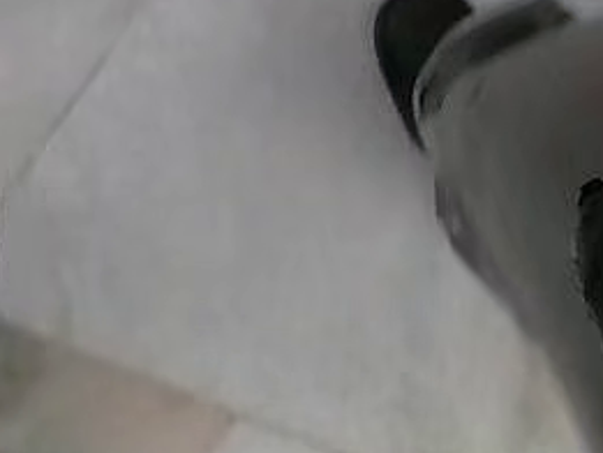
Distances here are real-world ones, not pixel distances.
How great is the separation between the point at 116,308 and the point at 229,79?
18.1cm

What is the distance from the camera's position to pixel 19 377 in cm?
67.9

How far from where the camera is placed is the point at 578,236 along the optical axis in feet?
0.384

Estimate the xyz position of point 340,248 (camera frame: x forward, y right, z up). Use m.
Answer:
(0.644, 0.026, -0.013)

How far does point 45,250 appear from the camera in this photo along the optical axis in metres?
0.651

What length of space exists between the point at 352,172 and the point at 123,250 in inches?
6.55

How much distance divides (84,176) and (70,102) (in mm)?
52

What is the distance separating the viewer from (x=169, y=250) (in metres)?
0.648

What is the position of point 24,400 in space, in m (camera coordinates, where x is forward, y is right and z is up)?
(0.684, -0.201, -0.126)

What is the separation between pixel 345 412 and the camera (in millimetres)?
678

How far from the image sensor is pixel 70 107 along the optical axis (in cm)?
62.2

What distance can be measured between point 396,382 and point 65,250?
24.5 centimetres

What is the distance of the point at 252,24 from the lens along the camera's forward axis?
0.603m

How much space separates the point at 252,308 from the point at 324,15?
0.206m

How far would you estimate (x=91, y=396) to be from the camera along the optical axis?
0.681 m

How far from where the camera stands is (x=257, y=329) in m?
0.662

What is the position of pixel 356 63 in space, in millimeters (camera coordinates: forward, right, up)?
(609, 36, 106)
